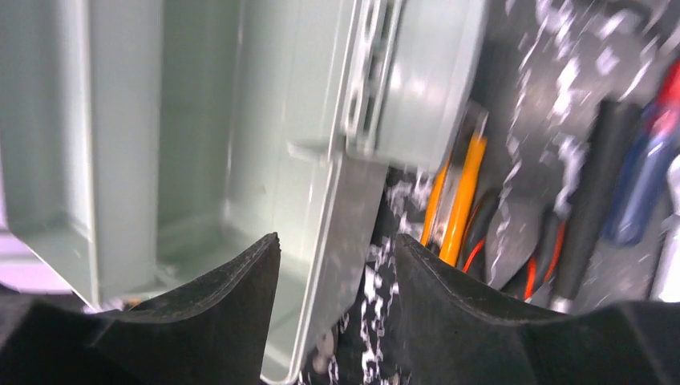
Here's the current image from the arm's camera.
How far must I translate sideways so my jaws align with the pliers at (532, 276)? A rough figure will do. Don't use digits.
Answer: right: five inches
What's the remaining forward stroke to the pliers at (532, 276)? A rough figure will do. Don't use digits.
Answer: one inch
